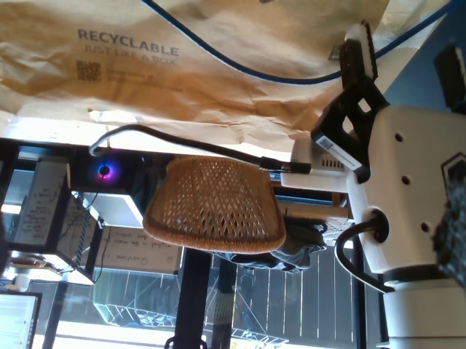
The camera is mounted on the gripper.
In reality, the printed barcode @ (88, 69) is 2.3 centimetres wide.
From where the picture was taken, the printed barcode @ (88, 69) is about 44.4 centimetres away.
